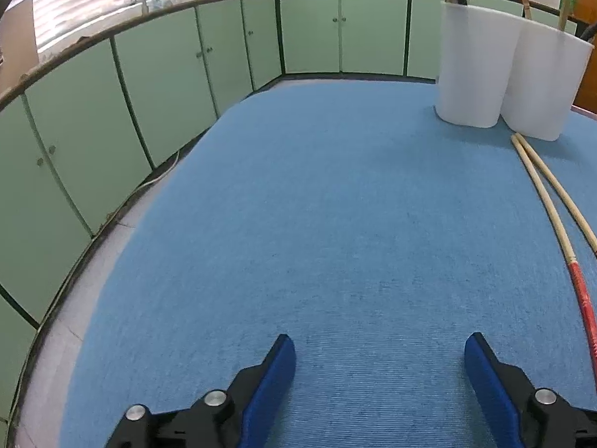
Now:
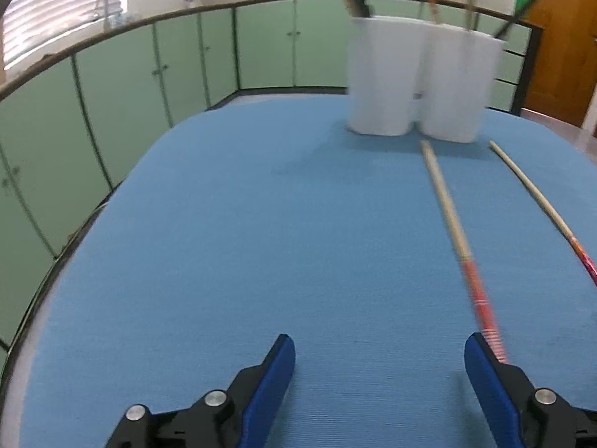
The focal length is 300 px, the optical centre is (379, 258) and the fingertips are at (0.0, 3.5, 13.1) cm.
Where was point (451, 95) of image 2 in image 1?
[540, 92]
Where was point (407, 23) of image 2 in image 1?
[503, 16]
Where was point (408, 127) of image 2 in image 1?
[497, 120]
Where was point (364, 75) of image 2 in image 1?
[459, 65]
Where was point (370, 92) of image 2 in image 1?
[464, 83]
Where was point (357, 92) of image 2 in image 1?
[449, 82]
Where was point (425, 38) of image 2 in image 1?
[519, 32]
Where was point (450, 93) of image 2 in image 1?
[540, 90]
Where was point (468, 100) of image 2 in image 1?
[556, 98]
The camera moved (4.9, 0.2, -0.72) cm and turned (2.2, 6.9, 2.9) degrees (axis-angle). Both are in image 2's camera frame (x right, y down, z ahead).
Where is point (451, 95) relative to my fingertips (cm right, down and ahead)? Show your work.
Match in image 1: (540, 92)
Lens distortion: too large to triangulate
Estimated depth ≈ 25.6 cm
Right of the camera ≈ 7.0 cm
Down from the camera ≈ -15.9 cm
From the fingertips = (right, down, depth) - fingertips = (7.0, -15.9, 25.6) - (0.0, 3.5, 13.1) = (7.0, -19.4, 12.5) cm
Would closing now pinch that exact spot? no
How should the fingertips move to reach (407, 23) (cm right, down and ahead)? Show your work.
Match in image 1: (503, 16)
Lens distortion: too large to triangulate
Estimated depth ≈ 19.6 cm
Right of the camera ≈ 2.4 cm
Down from the camera ≈ -20.0 cm
From the fingertips = (right, down, depth) - fingertips = (2.4, -20.0, 19.6) - (0.0, 3.5, 13.1) = (2.4, -23.5, 6.5) cm
Would closing now pinch that exact spot? no
